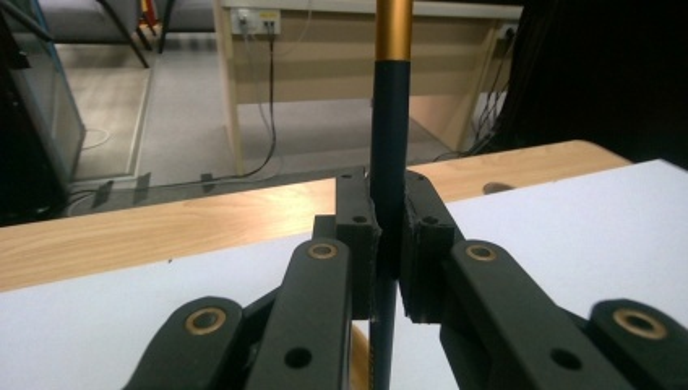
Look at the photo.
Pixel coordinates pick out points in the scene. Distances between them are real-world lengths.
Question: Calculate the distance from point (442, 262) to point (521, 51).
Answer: Roughly 1468 mm in a straight line.

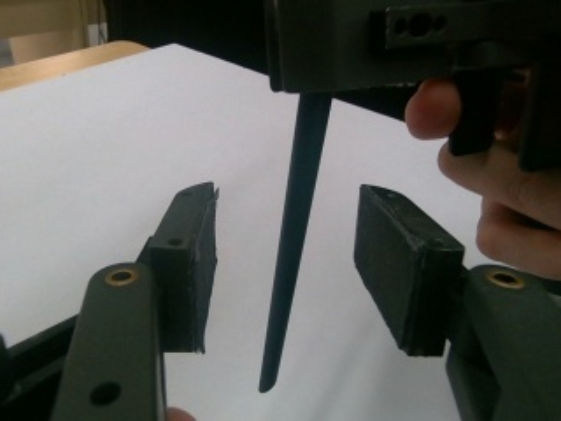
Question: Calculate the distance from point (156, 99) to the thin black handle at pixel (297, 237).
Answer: Roughly 366 mm in a straight line.

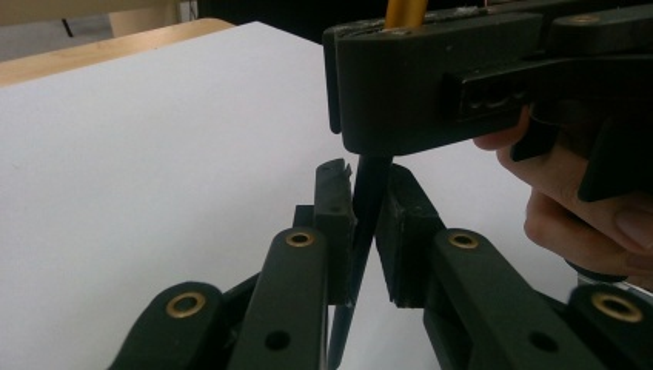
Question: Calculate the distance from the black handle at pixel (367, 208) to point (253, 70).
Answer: Roughly 376 mm in a straight line.

